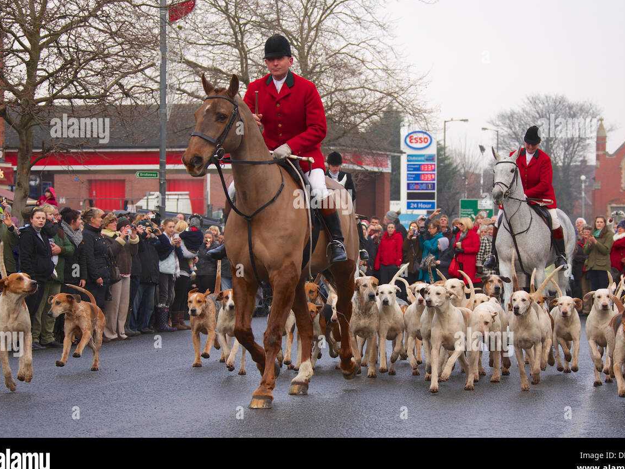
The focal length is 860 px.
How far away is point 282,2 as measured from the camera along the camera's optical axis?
32.0 meters

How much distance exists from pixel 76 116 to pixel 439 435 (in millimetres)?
14333

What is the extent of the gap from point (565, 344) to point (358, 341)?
2962mm

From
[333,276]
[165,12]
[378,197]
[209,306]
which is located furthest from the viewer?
[378,197]

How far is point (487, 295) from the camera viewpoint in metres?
12.0

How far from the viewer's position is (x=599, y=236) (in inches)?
742

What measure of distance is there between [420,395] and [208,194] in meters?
35.4

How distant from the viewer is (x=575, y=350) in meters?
10.9

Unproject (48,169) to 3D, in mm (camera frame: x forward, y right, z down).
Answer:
(44099, -13536, -3336)

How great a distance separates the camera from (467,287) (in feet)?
53.5

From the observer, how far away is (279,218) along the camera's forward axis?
7.56 metres

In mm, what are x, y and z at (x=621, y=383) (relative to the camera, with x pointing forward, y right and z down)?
(8745, 3162, 1520)

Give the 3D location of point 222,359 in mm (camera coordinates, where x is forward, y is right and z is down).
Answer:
(11627, -1212, 1692)

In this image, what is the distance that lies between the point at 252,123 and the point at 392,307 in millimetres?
3918

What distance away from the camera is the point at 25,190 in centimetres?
1911

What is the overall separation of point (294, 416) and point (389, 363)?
16.7 ft

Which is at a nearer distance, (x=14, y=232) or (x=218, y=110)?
(x=218, y=110)

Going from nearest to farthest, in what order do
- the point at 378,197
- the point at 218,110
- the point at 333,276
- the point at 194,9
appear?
the point at 218,110 → the point at 333,276 → the point at 194,9 → the point at 378,197

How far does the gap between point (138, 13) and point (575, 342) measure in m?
12.3

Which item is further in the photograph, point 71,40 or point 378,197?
point 378,197

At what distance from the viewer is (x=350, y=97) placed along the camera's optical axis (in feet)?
104

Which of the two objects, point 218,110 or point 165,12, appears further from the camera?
point 165,12

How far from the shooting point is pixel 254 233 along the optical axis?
24.7 ft
